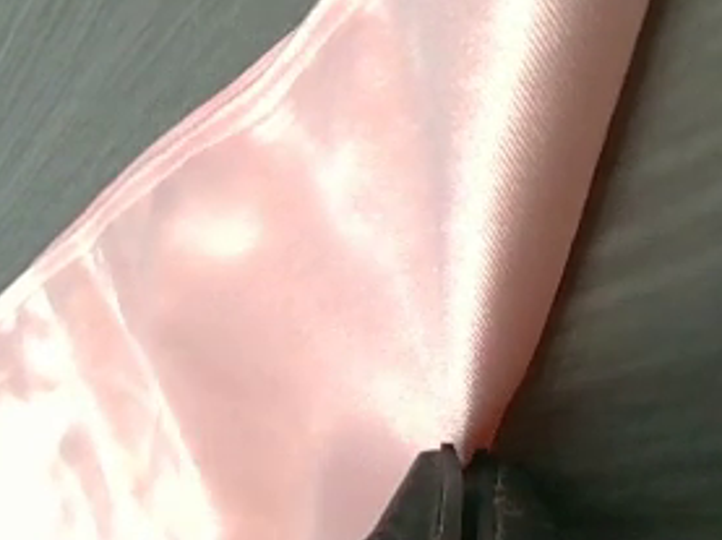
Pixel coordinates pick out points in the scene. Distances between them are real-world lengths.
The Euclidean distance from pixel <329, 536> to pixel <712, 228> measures 10.0 centimeters.
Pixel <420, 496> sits 12.2 centimeters from the camera.
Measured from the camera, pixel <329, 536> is 18.6 centimeters away.
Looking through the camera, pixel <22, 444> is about 34.0 centimeters away.
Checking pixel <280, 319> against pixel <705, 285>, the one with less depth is pixel <705, 285>.
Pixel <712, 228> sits 11.5 centimeters from the camera.
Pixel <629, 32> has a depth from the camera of 12.2 centimeters.
